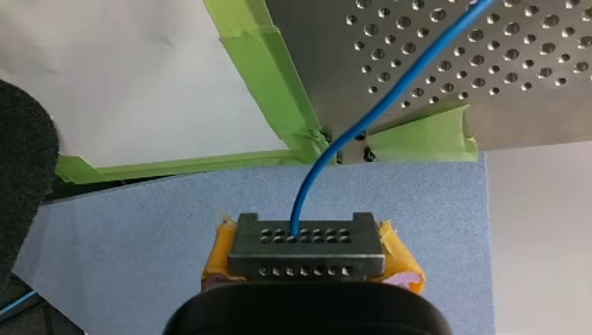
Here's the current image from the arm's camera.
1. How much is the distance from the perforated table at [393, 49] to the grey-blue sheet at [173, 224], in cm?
approx. 35.0 centimetres
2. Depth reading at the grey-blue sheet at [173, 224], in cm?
approx. 51.6 centimetres
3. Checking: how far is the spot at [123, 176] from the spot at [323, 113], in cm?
approx. 27.4 centimetres
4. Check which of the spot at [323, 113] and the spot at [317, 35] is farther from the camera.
the spot at [323, 113]
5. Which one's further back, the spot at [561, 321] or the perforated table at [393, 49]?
the spot at [561, 321]
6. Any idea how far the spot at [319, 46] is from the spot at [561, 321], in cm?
approx. 62.0 centimetres
